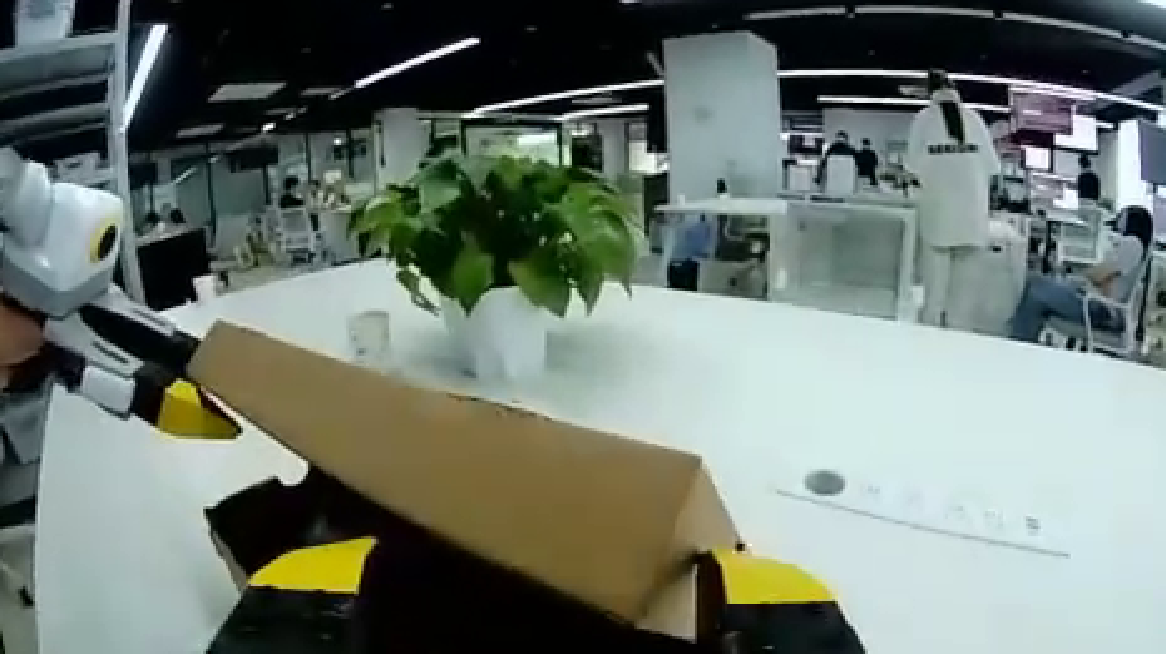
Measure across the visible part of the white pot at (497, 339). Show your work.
True size ≈ 13.1 cm
Edges: (455, 347), (548, 324)
Size in the image = √((548 - 455)² + (347 - 324)²) = 96 px
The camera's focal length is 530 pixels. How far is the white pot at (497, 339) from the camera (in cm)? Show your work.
Distance = focal length · true size / size in the image = 530 · 13.1 / 96 = 72.3 cm
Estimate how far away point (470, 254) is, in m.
0.579
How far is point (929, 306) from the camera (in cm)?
207.0
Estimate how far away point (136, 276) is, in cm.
166.5
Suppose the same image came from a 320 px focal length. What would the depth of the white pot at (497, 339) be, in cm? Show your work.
Distance = focal length · true size / size in the image = 320 · 13.1 / 96 = 43.7 cm
